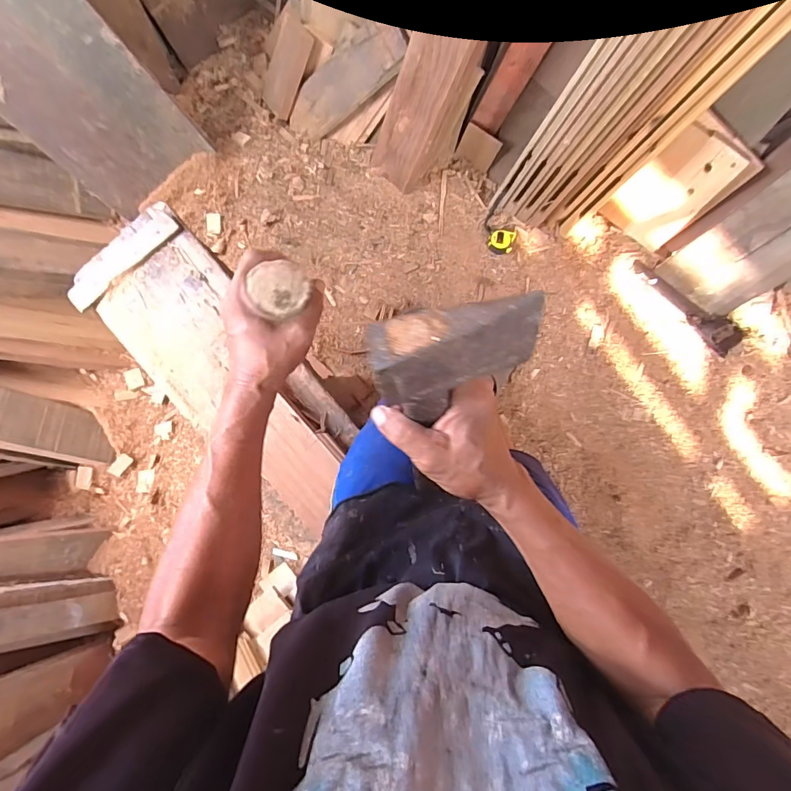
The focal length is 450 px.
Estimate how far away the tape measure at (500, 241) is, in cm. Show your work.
Edge pixels: (487, 241), (515, 241)
True size ≈ 7.7 cm
Size in pixels = 515 − 487 = 28 px
Depth = focal length × true size / size in pixels = 450 × 7.7 / 28 = 123.8 cm
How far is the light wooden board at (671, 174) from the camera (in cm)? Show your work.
Edge pixels: (624, 234), (736, 136)
True size ≈ 37.3 cm
Size in pixels = √((736 − 624)² + (234 − 136)²) = 149 px
Depth = focal length × true size / size in pixels = 450 × 37.3 / 149 = 112.7 cm
